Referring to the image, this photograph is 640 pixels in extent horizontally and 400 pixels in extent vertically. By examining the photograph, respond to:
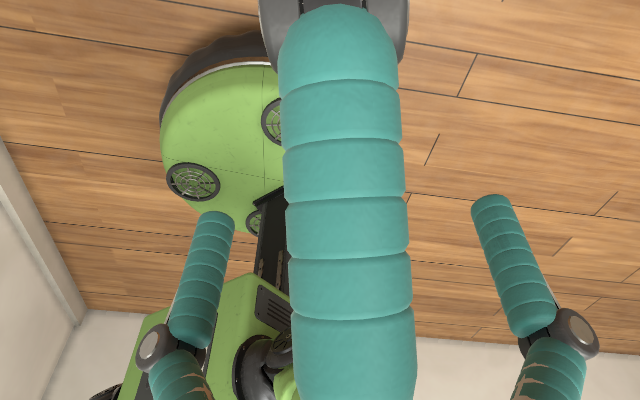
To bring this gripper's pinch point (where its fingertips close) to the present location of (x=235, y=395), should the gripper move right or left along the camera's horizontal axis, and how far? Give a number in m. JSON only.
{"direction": "left", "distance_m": 0.115}

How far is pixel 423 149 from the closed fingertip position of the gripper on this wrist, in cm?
120.3

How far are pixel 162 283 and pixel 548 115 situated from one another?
5.452ft

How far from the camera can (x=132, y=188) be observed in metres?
1.42

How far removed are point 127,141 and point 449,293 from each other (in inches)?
58.80

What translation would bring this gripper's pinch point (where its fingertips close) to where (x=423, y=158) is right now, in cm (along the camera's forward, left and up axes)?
(118.0, -32.2, 11.7)

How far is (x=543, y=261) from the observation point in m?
1.72

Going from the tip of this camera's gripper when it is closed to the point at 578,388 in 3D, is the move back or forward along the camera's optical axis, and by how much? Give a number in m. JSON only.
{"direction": "back", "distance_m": 0.032}

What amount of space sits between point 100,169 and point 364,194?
1.51 meters

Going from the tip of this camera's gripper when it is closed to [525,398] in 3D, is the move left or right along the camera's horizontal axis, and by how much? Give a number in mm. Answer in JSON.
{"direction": "right", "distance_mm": 39}

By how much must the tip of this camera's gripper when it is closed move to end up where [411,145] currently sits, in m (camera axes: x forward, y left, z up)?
(1.141, -0.275, 0.153)

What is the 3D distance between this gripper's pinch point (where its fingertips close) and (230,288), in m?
0.56

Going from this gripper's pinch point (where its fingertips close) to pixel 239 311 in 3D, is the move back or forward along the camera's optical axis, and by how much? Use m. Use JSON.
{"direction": "forward", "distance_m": 0.470}

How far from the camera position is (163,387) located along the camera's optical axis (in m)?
0.11

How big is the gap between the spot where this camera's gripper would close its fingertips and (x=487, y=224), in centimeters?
5.3

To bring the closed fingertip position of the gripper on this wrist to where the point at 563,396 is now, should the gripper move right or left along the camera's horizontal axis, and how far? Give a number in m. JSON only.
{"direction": "right", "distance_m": 0.048}

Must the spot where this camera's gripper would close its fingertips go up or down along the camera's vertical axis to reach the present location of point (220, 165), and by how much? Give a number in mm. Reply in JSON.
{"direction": "up", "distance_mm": 70}

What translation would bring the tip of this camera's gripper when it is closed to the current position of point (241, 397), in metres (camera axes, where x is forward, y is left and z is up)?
(0.392, 0.108, -0.267)

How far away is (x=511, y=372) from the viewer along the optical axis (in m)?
2.20

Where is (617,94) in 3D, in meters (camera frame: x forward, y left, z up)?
(1.135, -0.821, 0.291)
